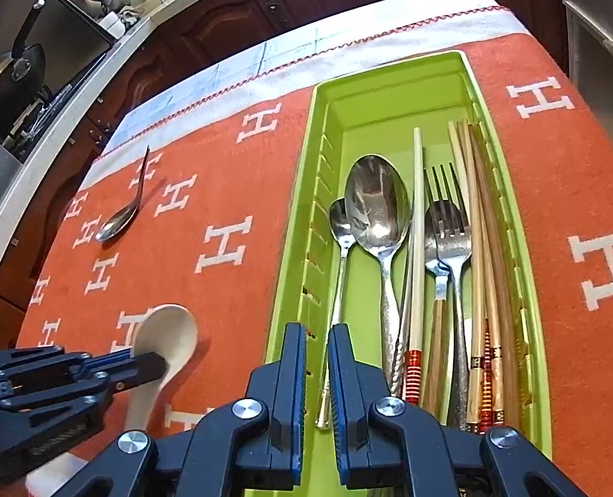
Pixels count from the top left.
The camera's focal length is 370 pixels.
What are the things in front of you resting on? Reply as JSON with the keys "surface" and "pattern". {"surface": "orange-red tablecloth", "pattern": "white H-shaped motifs"}
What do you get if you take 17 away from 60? 43
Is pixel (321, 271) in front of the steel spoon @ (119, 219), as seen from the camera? yes
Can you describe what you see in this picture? I see dark gripper jaws above a cloth-covered table, with a container of spoons, a fork and chopsticks, and more spoons lying to its left.
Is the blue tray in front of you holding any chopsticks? The tray is green, not blue, and it does hold chopsticks.
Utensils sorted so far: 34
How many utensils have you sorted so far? 34 utensils
